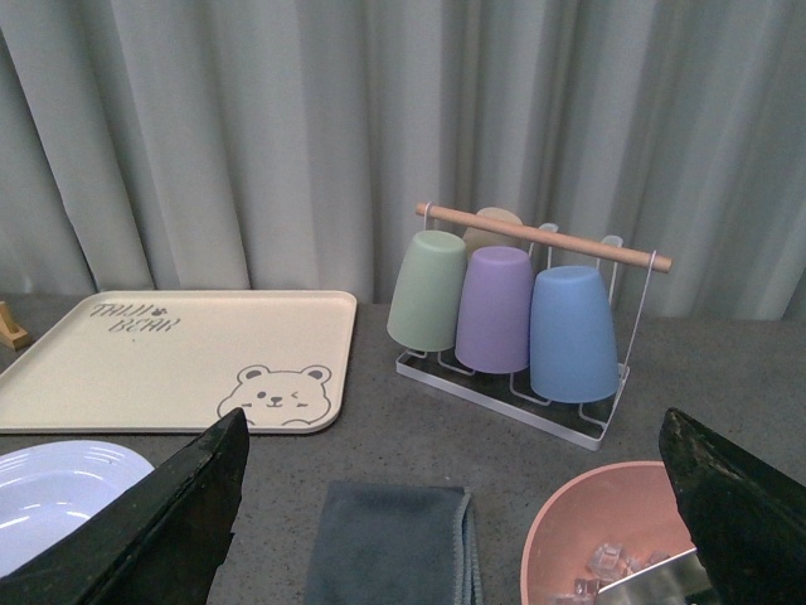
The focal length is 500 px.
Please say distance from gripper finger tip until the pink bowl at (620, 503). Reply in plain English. From the fingertips, the distance to the pink bowl at (620, 503) comes to 29.1 cm.
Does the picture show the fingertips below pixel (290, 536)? No.
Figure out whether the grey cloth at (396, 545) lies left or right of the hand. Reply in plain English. Relative to the end effector, the grey cloth at (396, 545) falls on the left.
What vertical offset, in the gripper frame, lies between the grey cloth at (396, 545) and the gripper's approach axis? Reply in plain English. In the gripper frame, the vertical correction needed to align with the grey cloth at (396, 545) is 27.2 cm down.
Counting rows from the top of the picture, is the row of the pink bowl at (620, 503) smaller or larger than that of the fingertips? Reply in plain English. The row number is larger for the pink bowl at (620, 503).
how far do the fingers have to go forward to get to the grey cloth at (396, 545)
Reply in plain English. In the pointing direction, the distance still to close between the jaws and the grey cloth at (396, 545) is 16.0 cm.
